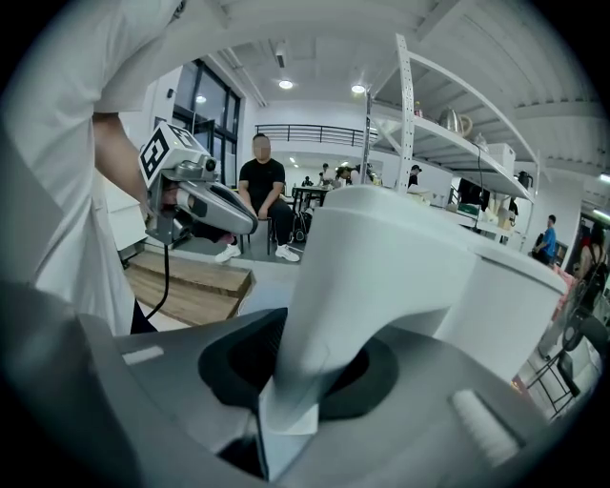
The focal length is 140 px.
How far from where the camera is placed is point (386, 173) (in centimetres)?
533.2

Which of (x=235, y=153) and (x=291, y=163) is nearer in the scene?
(x=235, y=153)

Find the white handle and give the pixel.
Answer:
[314,314]

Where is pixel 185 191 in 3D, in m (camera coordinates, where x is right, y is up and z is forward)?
(-0.146, 0.061, 0.147)

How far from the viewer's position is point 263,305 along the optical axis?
1.144 ft

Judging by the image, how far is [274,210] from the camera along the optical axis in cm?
151.4

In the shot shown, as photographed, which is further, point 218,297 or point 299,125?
point 299,125

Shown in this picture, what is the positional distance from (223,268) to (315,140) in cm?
654.9

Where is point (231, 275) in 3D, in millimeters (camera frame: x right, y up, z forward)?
(-709, -360, 1340)

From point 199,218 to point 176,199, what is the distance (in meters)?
0.05

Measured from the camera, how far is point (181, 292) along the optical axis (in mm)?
1139

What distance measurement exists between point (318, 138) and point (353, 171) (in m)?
4.62

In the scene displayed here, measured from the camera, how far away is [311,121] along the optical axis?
17.213 ft

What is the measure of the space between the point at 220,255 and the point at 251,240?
536mm

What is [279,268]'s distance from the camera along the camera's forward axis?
1467 mm

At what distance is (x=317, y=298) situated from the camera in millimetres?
61

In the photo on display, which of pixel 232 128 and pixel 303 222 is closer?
pixel 303 222

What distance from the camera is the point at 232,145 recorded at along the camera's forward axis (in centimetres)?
489.8
